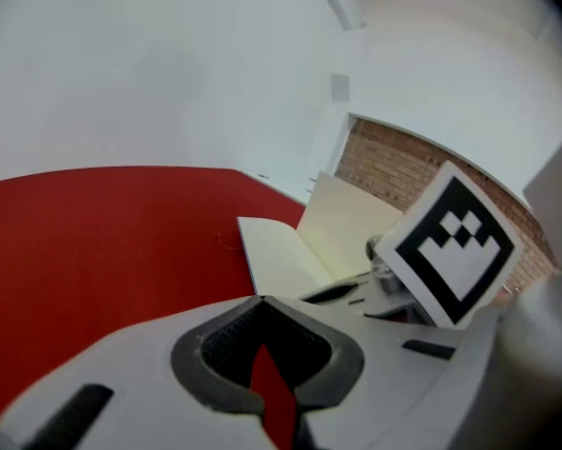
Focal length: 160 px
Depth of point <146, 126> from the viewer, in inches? approximately 13.8 inches
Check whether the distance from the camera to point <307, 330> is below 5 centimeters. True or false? false
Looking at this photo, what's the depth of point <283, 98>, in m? approximately 0.743 meters
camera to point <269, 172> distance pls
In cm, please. approximately 96.2 centimeters
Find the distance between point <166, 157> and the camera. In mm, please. approximately 460 millimeters
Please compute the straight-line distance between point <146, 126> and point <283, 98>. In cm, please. approximately 71.2 centimeters
